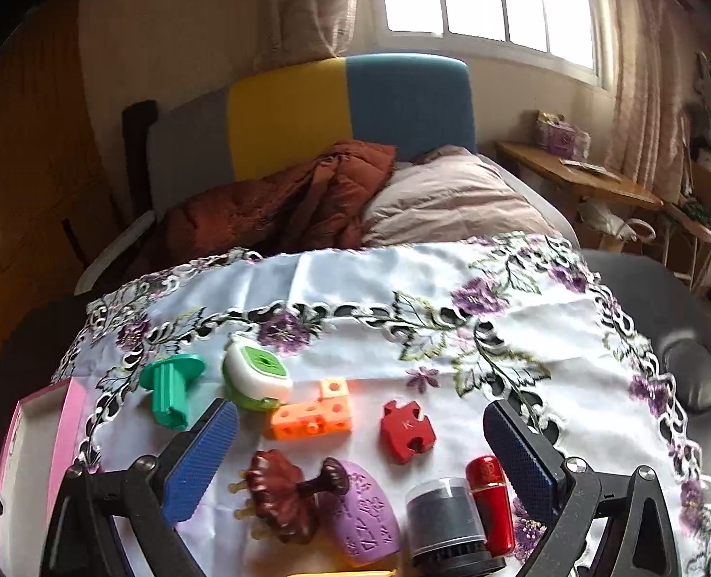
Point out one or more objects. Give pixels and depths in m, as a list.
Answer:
- wooden side table (578, 176): 0.628 m
- rust jacket (286, 205): 0.613 m
- green plunger toy (171, 387): 0.206 m

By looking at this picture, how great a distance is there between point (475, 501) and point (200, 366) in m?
0.251

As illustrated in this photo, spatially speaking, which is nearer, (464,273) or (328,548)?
(328,548)

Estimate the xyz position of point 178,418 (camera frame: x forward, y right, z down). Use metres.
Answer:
(0.201, -0.153, 0.108)

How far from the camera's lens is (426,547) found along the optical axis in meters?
0.103

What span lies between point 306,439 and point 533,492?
0.579 ft

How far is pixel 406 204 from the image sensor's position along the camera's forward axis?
539 millimetres

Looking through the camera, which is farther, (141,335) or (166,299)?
(166,299)

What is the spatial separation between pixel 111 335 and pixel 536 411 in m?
0.514

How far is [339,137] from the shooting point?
772mm

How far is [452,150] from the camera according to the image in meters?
0.737

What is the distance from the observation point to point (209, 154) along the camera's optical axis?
31.35 inches

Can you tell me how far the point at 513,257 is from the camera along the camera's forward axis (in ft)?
1.180

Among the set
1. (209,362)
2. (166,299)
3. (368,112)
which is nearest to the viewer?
(209,362)

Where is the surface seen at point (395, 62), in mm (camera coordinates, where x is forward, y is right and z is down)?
(676, 113, -677)

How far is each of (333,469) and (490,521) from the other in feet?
0.337

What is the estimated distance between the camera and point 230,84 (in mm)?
743

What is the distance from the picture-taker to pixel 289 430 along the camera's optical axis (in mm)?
192
